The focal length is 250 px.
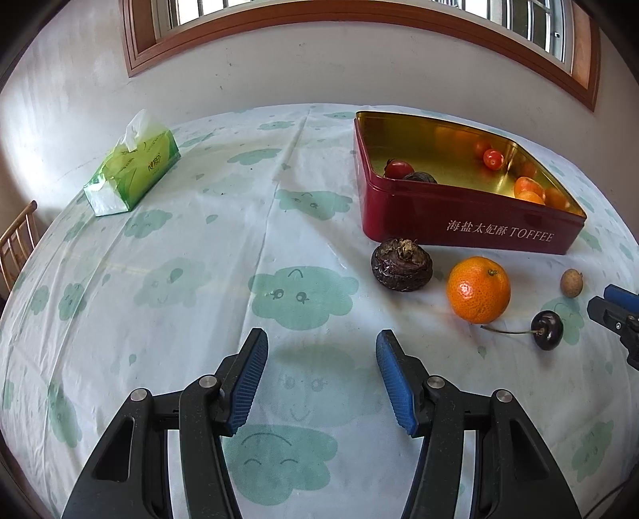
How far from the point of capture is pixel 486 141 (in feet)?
0.806

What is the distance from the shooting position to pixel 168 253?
178 millimetres

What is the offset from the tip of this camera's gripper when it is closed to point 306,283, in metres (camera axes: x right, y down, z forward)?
(-0.009, -0.027, 0.024)

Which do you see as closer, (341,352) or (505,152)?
(341,352)

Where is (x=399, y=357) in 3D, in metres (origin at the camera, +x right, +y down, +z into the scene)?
(0.032, 0.036, 0.093)

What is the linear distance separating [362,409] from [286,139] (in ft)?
1.089

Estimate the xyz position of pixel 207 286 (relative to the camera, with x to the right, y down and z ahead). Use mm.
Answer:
(-78, 11, 156)

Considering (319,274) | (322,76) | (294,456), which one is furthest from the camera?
(322,76)

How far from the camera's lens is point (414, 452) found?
88 millimetres

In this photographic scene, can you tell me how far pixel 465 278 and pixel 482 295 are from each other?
14mm

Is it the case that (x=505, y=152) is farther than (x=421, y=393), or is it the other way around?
(x=505, y=152)

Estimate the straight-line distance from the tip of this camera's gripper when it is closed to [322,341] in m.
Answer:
0.004

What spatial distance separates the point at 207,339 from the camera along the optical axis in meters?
0.132

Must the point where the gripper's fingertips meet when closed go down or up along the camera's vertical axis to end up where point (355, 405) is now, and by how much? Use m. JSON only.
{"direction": "down", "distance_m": 0.032}

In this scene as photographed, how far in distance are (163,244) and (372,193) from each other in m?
0.178

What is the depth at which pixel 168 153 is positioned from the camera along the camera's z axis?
27.5cm

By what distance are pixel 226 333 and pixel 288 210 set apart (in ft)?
0.361

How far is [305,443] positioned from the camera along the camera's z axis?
0.096 meters

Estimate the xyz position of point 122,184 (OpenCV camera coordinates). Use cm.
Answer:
(-23.5, -10.2, 20.7)

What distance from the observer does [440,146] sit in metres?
0.269

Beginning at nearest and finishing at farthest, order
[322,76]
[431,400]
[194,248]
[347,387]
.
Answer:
1. [431,400]
2. [347,387]
3. [194,248]
4. [322,76]

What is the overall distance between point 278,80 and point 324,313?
2.072ft

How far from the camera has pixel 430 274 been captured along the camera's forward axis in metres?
0.139

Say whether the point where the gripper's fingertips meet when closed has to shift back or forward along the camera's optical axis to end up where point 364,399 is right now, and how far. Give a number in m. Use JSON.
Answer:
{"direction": "back", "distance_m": 0.022}

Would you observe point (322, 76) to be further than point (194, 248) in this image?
Yes

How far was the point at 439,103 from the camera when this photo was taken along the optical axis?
482mm

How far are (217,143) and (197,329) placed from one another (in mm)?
325
